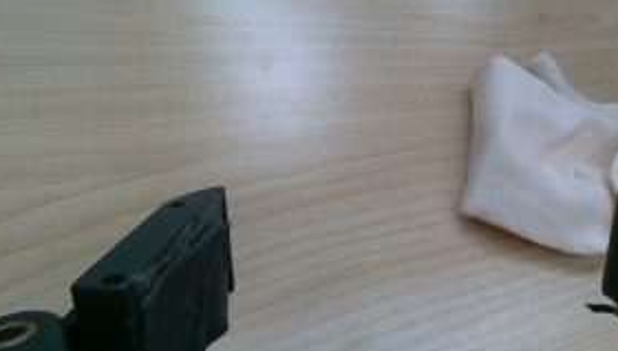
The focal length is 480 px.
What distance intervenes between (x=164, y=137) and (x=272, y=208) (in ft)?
0.16

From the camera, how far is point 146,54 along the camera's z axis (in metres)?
0.21

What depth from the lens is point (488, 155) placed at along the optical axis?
0.550 feet

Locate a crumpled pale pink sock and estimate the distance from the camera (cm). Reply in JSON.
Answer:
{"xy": [552, 164], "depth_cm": 17.4}

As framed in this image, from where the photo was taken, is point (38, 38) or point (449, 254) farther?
point (38, 38)

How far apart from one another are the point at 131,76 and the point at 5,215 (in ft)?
0.24

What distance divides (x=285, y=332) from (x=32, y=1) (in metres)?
0.19

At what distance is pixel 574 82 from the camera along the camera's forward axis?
23.8 centimetres

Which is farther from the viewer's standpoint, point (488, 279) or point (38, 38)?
point (38, 38)

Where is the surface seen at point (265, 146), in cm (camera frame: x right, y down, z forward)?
(-1.5, -1.0, 18.0)

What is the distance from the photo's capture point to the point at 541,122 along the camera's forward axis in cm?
18.1

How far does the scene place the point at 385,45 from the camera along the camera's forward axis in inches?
9.38

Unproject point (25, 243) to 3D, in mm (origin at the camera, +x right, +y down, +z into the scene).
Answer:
(-78, 19, 143)

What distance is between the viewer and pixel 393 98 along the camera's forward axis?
0.21 metres

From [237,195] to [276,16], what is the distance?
0.12 metres

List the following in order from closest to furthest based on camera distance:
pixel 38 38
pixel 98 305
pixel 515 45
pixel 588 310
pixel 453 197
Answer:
pixel 98 305, pixel 588 310, pixel 453 197, pixel 38 38, pixel 515 45

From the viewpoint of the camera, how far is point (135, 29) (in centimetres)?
22.1

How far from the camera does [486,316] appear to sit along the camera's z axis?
0.14m
